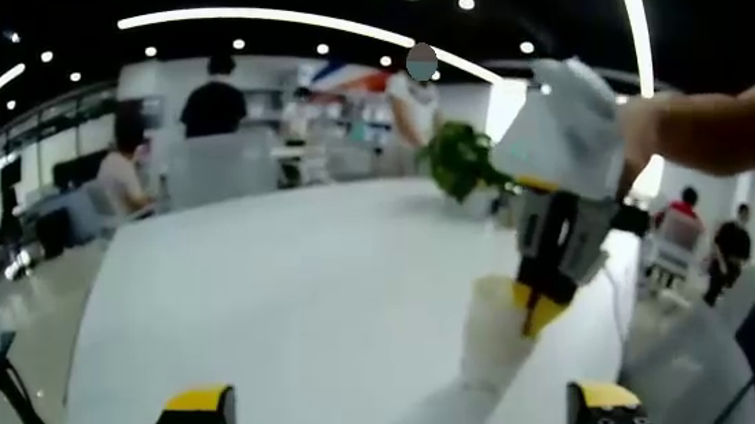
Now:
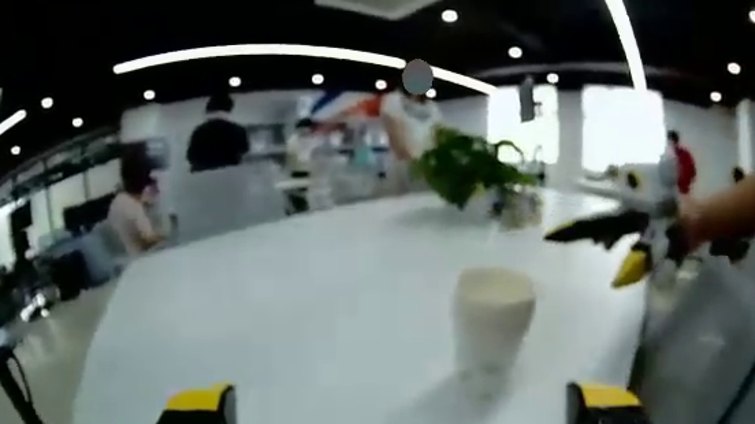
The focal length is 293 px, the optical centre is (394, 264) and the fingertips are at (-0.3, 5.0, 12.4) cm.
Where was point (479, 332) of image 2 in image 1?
[481, 340]
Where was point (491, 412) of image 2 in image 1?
out of view
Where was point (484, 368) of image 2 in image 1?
[484, 380]
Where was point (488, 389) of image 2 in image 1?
[487, 400]
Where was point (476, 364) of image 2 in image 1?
[477, 374]
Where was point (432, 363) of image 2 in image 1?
[433, 367]
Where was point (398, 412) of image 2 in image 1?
[398, 417]
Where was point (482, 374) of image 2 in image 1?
[481, 385]
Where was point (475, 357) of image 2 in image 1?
[476, 367]
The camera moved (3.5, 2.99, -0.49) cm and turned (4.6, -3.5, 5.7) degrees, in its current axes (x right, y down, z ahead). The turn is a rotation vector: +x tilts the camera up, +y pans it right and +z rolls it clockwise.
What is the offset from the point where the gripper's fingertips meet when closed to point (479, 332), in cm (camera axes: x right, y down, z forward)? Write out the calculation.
Same point in image 1: (481, 340)
Lens distortion: too large to triangulate
Depth ≈ 22.5 cm
Right of the camera ≈ 6.9 cm
Down from the camera ≈ 5.5 cm
From the fingertips = (right, down, depth) - fingertips = (6.9, 5.5, 22.5) - (-0.3, 5.0, 12.4) = (7.2, 0.5, 10.1) cm
Between the fingers? no
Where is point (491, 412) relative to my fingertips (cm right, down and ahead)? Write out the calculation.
Same point in image 1: out of view, so can't triangulate
Depth ≈ 23.9 cm
Right of the camera ≈ 9.2 cm
Down from the camera ≈ 13.9 cm
From the fingertips = (right, down, depth) - fingertips = (9.2, 13.9, 23.9) - (-0.3, 5.0, 12.4) = (9.5, 8.9, 11.5) cm
Between the fingers? no
